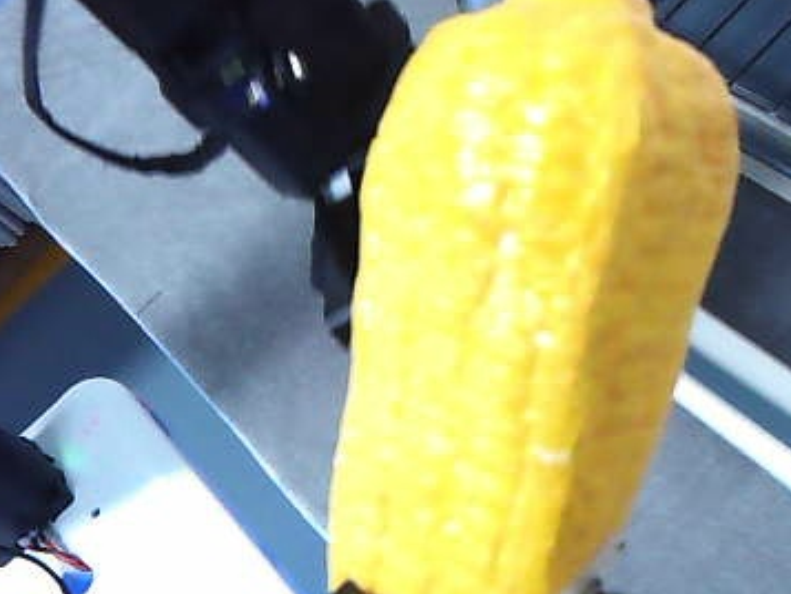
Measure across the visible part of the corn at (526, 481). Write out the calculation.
Actual size ≈ 3.5 cm
Edge pixels: (342, 425), (628, 512)
Size in pixels = √((628 - 342)² + (512 - 425)²) = 299 px
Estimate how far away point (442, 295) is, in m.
0.103
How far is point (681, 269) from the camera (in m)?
0.104
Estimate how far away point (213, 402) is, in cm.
55.0
